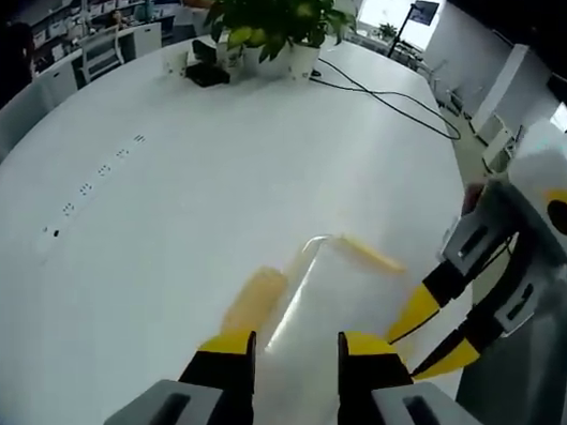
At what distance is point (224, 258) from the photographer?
0.744 ft

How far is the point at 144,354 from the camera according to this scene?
153 mm

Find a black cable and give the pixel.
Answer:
(388, 102)

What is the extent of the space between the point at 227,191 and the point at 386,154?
29.9cm

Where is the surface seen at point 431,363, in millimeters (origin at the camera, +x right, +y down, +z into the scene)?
(95, 97, 99)

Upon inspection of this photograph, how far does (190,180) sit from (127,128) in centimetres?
21.7

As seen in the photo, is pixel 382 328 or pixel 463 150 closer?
pixel 382 328

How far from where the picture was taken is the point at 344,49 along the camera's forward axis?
98.2 centimetres

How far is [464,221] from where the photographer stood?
4.14 inches

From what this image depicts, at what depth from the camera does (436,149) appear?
46.8 centimetres

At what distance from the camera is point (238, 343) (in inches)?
3.44

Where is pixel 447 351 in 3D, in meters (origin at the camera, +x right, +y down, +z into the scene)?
(0.102, 0.086, 0.093)

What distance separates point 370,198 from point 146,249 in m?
0.300

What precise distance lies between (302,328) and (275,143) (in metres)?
0.267

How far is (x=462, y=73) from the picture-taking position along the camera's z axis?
90.84 inches

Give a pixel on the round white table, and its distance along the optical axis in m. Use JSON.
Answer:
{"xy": [150, 209], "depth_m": 0.246}

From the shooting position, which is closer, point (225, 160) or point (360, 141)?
point (225, 160)

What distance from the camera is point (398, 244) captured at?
0.891 ft

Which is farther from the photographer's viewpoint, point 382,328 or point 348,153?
point 348,153
